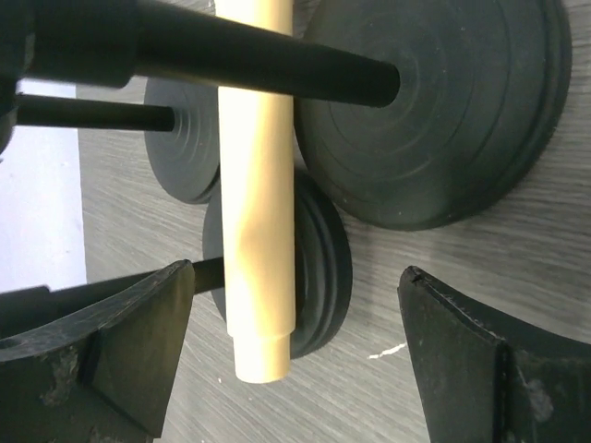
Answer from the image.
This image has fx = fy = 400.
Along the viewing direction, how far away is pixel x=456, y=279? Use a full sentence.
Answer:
In camera coordinates, pixel x=456, y=279 has a depth of 15.8 cm.
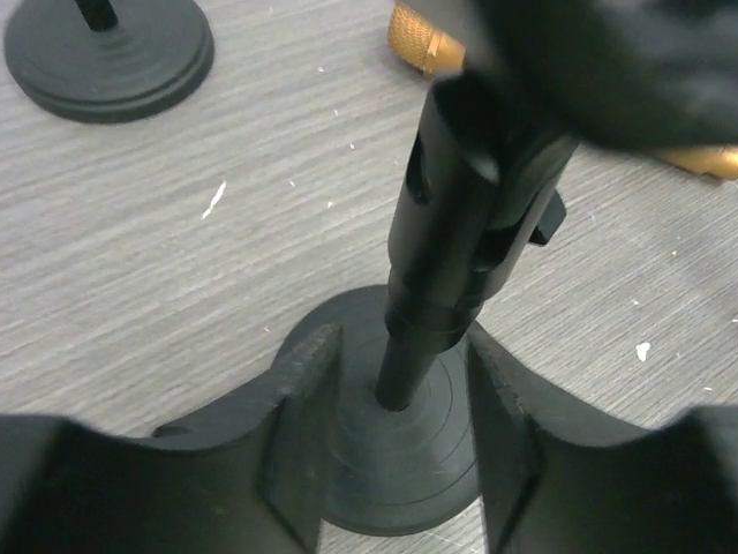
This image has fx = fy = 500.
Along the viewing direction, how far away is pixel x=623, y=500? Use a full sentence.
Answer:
In camera coordinates, pixel x=623, y=500 has a depth of 4.8 cm.
